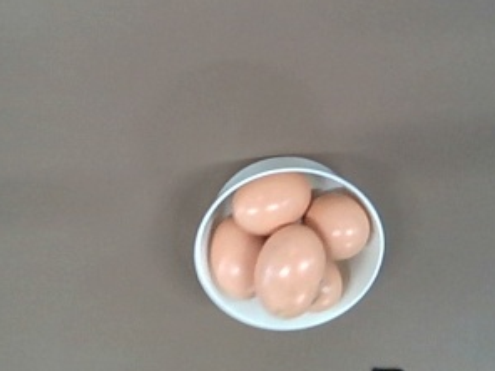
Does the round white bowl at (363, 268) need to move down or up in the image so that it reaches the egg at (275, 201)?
up
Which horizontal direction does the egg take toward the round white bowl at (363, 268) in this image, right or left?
right
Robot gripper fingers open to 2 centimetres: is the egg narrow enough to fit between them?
no
